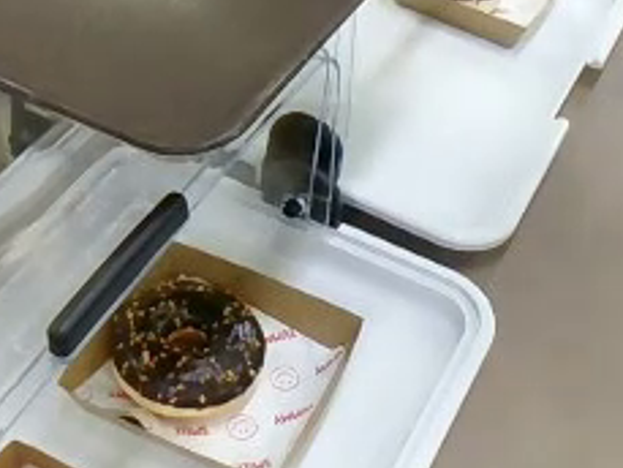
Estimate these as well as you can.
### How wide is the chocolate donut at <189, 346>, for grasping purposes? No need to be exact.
0.09 meters

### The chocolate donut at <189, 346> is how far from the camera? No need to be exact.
0.57 meters

